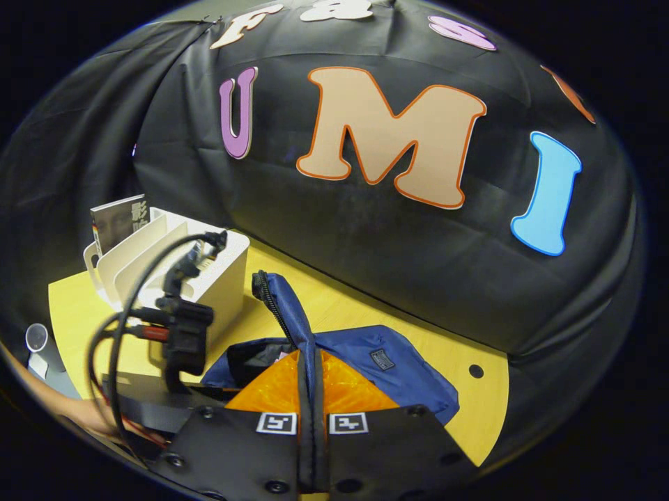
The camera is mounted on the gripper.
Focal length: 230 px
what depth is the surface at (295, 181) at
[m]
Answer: 0.528 meters
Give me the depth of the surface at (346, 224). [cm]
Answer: 53.5 centimeters
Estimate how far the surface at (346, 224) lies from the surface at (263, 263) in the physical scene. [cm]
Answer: 31.5 centimeters
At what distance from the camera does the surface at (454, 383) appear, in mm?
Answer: 392 millimeters
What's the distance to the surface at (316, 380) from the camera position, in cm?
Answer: 9.4 centimeters
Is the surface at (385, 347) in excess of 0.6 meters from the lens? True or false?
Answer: False
